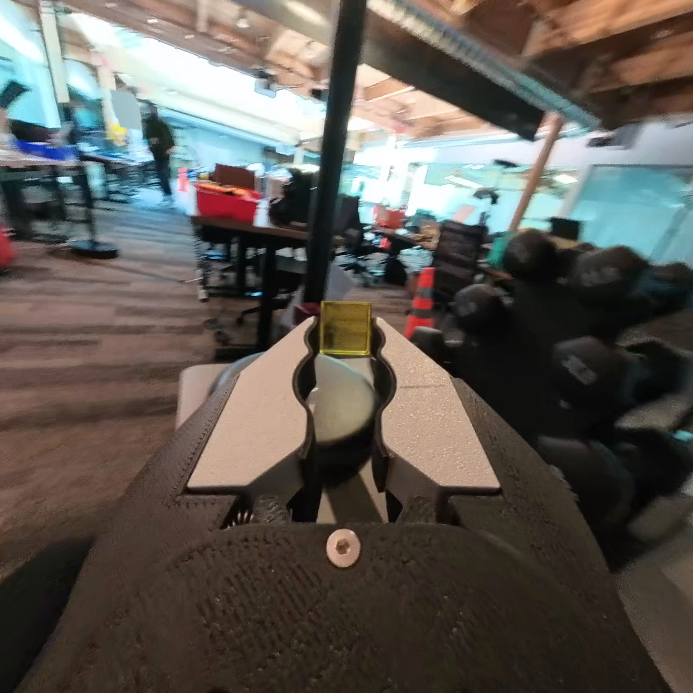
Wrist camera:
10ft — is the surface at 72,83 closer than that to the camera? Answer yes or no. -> no
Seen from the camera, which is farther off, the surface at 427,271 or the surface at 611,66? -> the surface at 611,66
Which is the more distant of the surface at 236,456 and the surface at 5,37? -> the surface at 5,37
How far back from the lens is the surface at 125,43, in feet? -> 16.0ft
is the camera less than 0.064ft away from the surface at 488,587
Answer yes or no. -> no
